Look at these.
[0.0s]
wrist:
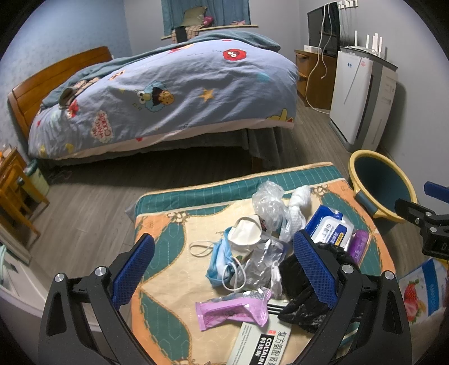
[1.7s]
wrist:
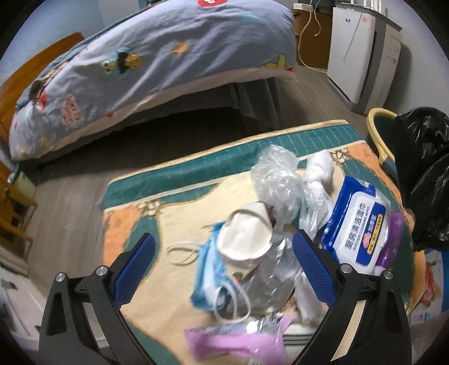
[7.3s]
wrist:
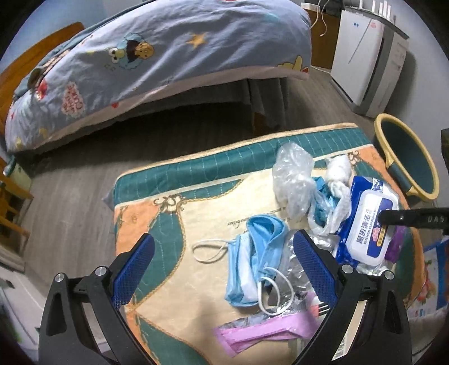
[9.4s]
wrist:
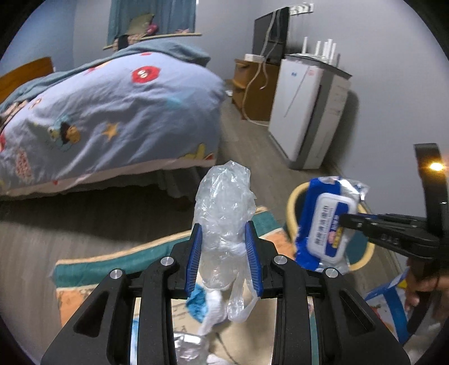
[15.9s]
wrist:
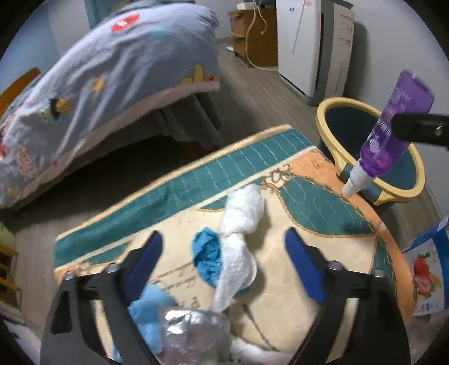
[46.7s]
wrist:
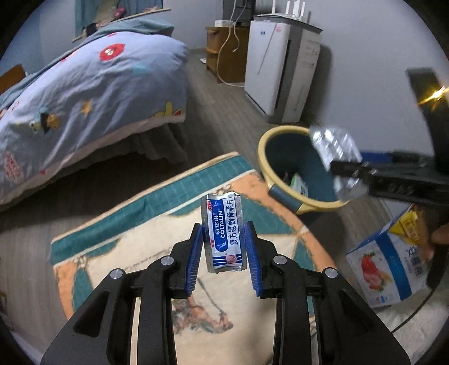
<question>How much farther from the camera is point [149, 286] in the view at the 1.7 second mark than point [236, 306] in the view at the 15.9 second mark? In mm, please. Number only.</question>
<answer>35</answer>
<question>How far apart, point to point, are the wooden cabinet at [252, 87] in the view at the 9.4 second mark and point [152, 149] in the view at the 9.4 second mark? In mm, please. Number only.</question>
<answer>1086</answer>
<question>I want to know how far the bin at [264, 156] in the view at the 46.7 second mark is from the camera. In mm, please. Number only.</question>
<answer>354</answer>
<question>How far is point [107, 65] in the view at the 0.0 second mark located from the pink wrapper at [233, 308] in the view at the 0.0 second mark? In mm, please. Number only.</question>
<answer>1400</answer>
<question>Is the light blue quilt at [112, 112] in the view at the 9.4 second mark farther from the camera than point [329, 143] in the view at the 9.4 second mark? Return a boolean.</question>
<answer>false</answer>
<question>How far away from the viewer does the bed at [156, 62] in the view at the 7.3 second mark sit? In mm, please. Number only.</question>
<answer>344</answer>
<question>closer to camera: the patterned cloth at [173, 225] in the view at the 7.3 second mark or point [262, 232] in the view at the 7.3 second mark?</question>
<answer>point [262, 232] in the view at the 7.3 second mark</answer>
